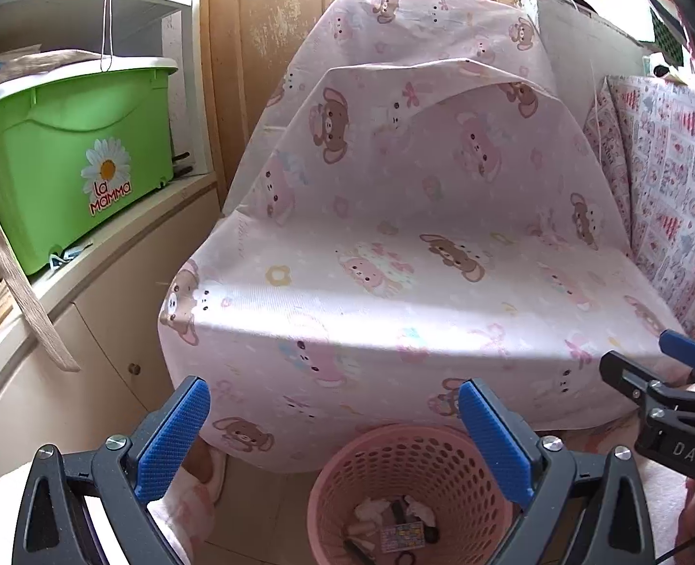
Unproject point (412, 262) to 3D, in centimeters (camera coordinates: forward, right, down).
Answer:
(28.2, 6.3, -2.0)

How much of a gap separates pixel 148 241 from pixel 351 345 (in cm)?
41.4

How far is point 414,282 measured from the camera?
254 mm

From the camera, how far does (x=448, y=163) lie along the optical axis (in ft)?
1.051

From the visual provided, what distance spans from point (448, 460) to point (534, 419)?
16.4cm

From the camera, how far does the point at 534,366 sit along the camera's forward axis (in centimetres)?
17.9

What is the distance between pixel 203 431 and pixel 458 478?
13.96 inches

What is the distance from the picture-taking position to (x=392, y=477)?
1.350 ft

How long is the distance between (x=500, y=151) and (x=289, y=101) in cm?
30.2

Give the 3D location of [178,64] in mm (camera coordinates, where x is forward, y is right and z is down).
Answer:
(417, -342, -460)

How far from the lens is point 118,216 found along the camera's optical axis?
39.2 centimetres

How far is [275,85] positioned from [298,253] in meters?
0.578

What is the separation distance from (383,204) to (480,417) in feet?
0.987

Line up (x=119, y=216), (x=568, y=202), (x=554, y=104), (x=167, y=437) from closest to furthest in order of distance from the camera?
(x=167, y=437) → (x=554, y=104) → (x=568, y=202) → (x=119, y=216)

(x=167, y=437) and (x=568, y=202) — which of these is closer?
(x=167, y=437)

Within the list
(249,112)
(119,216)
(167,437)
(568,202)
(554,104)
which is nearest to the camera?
(167,437)

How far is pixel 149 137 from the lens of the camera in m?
0.418

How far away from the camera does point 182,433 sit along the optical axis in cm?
7.8

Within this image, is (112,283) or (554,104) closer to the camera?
(554,104)

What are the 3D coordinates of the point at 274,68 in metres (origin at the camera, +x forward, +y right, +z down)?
(0.586, -0.172, -0.535)

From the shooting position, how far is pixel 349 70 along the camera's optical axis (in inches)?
11.69

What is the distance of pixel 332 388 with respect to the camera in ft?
0.733

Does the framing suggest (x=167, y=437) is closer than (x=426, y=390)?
Yes
